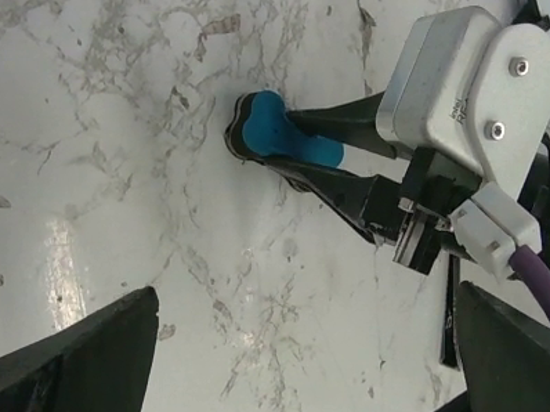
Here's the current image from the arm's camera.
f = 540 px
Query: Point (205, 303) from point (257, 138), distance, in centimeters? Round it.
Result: I'd say 9 cm.
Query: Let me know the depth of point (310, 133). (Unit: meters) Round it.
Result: Estimated at 0.31 m.
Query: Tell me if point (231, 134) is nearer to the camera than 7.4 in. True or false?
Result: False
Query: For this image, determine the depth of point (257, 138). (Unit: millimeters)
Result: It's about 295 mm away.
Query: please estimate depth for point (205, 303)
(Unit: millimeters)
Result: The camera is 300 mm from point (205, 303).
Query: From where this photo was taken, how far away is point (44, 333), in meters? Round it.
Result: It's about 0.25 m away.
